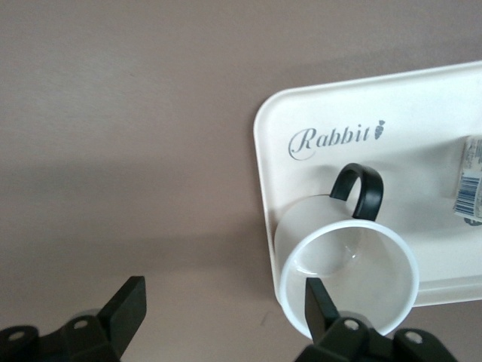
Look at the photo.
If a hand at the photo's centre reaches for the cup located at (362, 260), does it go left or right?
right
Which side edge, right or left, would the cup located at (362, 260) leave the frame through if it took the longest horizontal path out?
left
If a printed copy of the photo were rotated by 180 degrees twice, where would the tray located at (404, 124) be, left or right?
right
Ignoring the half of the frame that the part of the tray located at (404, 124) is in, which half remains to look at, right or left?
left
